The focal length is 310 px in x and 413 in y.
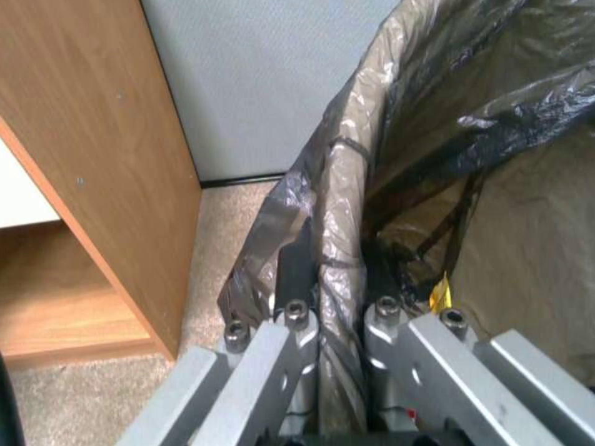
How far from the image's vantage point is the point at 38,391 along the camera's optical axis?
1.685 feet

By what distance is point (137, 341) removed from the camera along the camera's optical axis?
49.0cm

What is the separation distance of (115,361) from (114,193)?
268 millimetres

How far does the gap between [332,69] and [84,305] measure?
1.709 feet

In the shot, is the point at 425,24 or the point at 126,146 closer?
the point at 425,24

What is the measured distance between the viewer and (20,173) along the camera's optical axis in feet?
0.932

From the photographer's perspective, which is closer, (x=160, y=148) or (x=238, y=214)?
(x=160, y=148)

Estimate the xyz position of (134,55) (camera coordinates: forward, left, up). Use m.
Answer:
(0.450, 0.238, 0.184)

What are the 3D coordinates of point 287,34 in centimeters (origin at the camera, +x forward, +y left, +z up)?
(50.2, 1.5, 23.1)

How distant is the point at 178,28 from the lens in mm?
495

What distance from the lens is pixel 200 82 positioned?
21.68 inches

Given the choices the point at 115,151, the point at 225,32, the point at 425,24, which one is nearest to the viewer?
the point at 425,24

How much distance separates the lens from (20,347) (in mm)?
487

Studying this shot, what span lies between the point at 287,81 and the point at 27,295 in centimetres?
53.2

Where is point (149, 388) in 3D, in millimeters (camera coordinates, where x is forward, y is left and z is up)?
(511, 247, -206)

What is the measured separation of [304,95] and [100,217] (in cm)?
36.4

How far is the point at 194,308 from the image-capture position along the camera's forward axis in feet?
1.839

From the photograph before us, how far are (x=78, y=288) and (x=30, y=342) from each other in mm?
85

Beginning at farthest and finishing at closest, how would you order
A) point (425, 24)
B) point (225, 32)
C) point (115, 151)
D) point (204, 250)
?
1. point (204, 250)
2. point (225, 32)
3. point (115, 151)
4. point (425, 24)

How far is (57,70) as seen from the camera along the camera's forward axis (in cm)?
31.2

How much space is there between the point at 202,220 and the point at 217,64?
24.8 centimetres

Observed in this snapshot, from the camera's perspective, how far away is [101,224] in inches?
14.22

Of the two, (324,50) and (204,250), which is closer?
(324,50)
